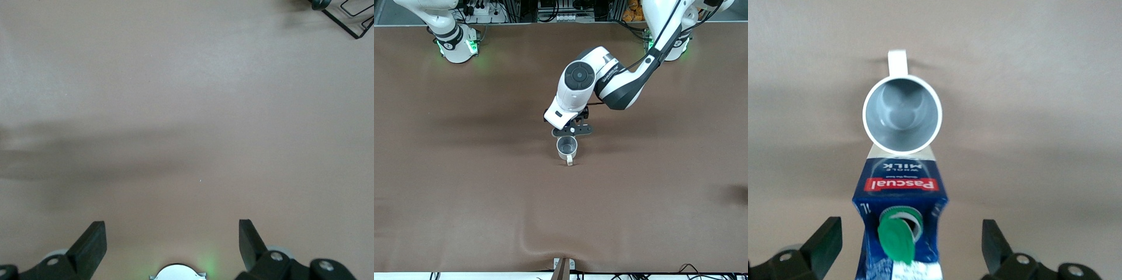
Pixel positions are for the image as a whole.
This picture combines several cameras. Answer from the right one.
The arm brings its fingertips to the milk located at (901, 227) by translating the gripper 0.6 cm left, 0.7 cm up and 0.9 cm back.
